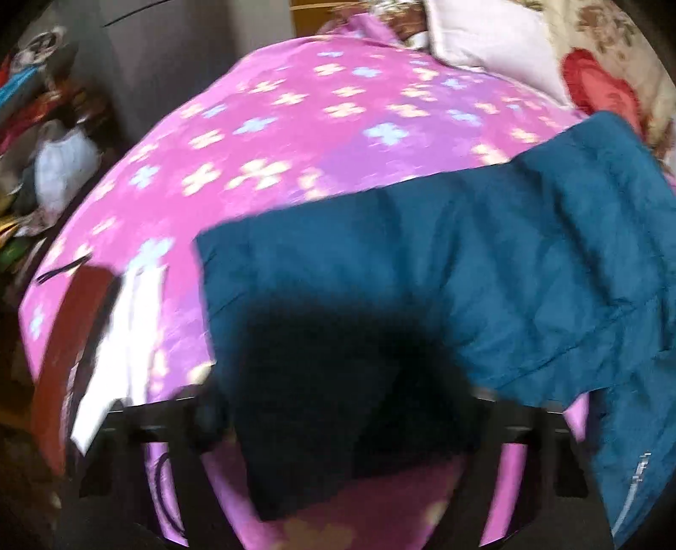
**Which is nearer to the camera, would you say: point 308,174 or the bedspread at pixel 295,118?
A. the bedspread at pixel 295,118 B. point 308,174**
B

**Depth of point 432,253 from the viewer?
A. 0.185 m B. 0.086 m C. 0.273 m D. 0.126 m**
D

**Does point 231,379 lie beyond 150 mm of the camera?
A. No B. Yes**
A

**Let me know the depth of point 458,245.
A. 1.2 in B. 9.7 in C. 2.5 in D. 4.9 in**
D

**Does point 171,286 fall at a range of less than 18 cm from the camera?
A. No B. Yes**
B

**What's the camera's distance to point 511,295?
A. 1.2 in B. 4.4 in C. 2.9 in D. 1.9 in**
B

